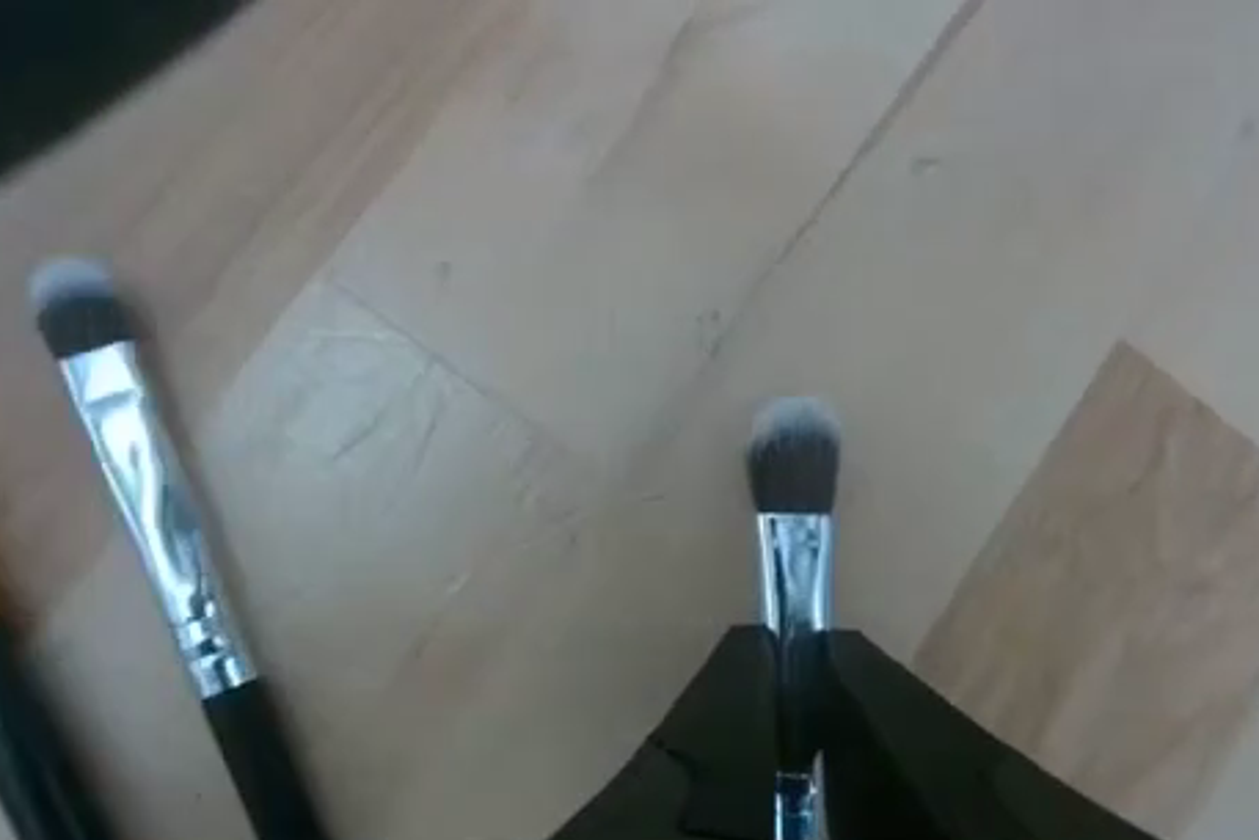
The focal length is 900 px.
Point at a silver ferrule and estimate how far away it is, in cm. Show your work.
Pixel: (108, 386)
Endpoints: (95, 351), (227, 690)
Size in pixels = √((227 - 95)² + (690 - 351)²) = 364 px
Actual size ≈ 3.8 cm
Distance from the camera = focal length · actual size / size in pixels = 900 · 3.8 / 364 = 9.4 cm
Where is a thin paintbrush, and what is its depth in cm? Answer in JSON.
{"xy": [53, 816], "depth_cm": 9.1}
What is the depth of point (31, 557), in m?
0.094
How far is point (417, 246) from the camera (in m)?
0.101
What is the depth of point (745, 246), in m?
0.107
